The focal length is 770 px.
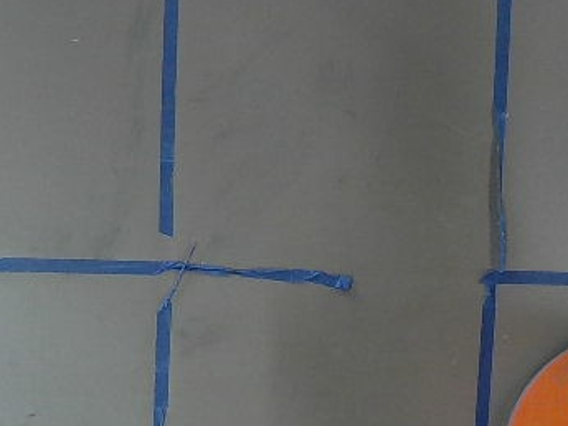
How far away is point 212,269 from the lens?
546mm

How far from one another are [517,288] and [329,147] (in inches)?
6.79

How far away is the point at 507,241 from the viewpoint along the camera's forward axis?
0.57 meters

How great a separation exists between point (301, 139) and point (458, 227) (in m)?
0.13

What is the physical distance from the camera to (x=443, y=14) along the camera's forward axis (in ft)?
1.86

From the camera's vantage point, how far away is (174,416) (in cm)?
54.2

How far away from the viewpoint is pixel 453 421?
1.869ft

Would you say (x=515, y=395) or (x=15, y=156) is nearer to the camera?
(x=15, y=156)

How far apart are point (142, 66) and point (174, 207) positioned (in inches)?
3.96

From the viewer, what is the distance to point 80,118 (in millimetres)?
533

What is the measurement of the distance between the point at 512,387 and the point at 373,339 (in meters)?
0.11

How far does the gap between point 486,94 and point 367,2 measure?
0.11 m

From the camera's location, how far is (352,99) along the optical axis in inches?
22.03

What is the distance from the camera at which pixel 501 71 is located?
575 millimetres

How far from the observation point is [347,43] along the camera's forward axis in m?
0.56

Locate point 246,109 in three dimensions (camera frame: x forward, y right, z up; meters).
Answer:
(0.549, -0.027, 0.073)

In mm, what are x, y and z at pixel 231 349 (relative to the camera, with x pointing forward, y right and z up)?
(547, -37, -98)

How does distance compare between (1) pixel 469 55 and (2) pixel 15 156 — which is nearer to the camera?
(2) pixel 15 156

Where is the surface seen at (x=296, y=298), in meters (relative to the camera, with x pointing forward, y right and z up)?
(0.554, 0.009, -0.061)

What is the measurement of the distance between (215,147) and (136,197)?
0.07 meters

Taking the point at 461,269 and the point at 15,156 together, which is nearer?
the point at 15,156
